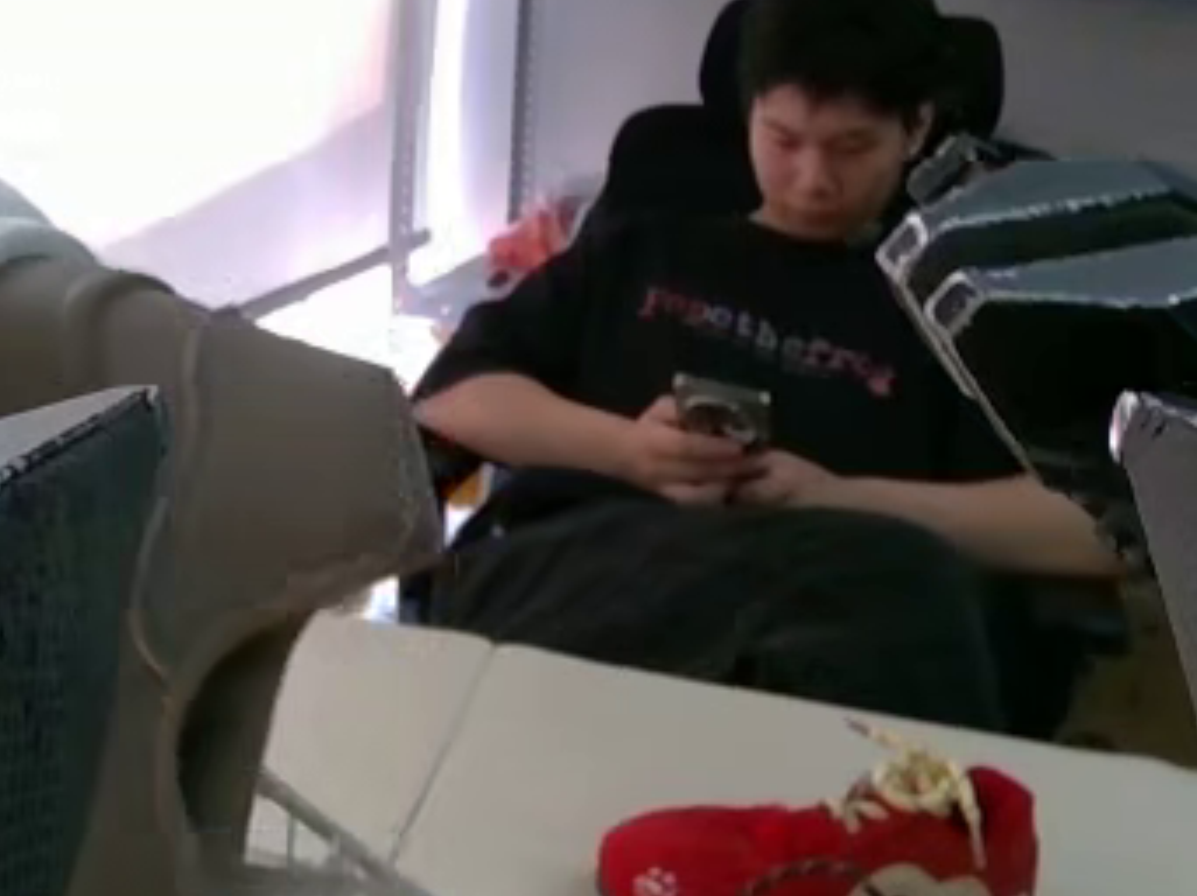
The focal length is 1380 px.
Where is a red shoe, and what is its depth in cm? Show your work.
Pixel: (936, 845)
Edges: (616, 828), (1033, 823)
Apparent span = sqrt((1033 - 616)^2 + (828 - 823)^2) = 417 px
Real span ≈ 15.5 cm
Distance from the camera = focal length * real span / apparent span = 1380 * 15.5 / 417 = 51.3 cm
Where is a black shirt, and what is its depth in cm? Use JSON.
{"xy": [645, 302], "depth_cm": 129.7}
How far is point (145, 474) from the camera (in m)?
0.096
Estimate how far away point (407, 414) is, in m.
0.194
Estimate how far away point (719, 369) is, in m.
1.263
